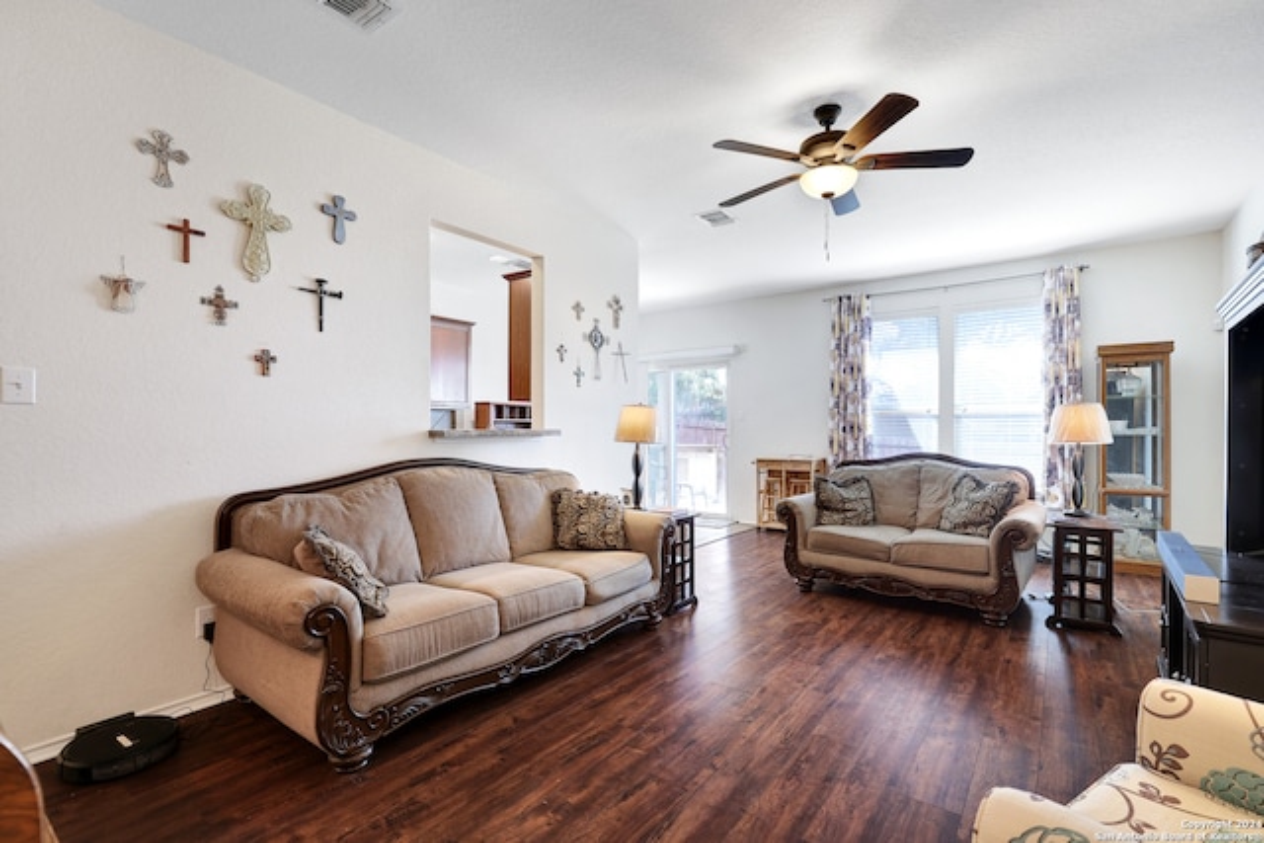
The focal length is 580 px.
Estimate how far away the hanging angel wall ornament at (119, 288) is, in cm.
230.9
